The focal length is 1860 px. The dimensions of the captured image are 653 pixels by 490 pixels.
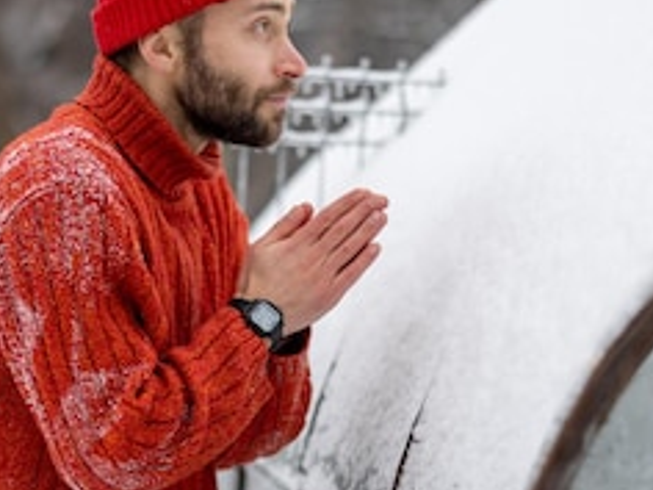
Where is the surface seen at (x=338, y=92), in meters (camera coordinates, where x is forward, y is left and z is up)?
(3.46, -0.02, 0.28)

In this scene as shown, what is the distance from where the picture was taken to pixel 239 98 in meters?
2.54

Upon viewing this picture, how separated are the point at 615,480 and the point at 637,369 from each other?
0.13 meters

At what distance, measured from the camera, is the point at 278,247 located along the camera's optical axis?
7.87 feet

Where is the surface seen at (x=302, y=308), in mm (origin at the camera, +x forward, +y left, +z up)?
(2393, 30, -82)

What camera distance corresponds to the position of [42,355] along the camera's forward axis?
2.27m

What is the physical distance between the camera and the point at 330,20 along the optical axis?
16653 millimetres

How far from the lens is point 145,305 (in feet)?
7.73

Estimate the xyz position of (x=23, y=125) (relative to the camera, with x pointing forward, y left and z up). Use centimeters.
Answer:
(1757, 286, 112)

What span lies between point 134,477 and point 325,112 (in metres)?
1.25

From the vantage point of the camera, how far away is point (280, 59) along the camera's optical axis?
254 cm

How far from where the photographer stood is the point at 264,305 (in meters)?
2.35

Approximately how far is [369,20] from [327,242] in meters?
14.2

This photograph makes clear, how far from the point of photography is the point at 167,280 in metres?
2.52

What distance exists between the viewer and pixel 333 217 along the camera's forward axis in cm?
244
